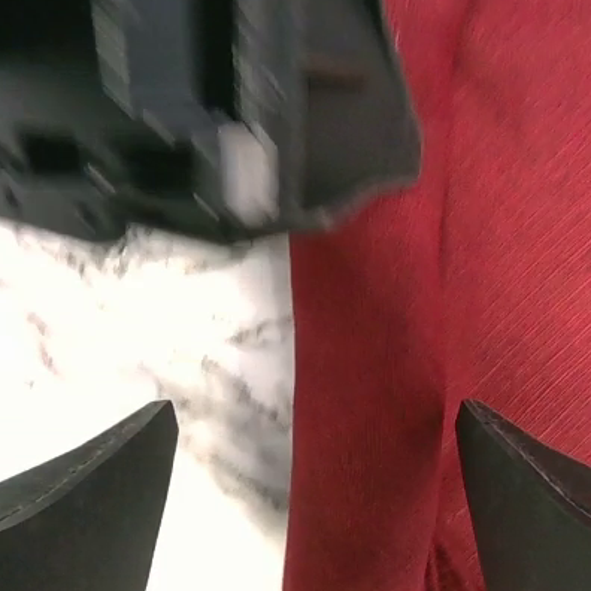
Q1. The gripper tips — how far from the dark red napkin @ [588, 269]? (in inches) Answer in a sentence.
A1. The dark red napkin @ [588, 269] lies roughly 3.7 inches from the fingertips.

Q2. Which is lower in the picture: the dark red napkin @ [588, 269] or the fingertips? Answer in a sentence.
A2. In the picture, the fingertips appear lower than the dark red napkin @ [588, 269].

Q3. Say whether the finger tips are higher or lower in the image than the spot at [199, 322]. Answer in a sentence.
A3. The finger tips are lower in the image.

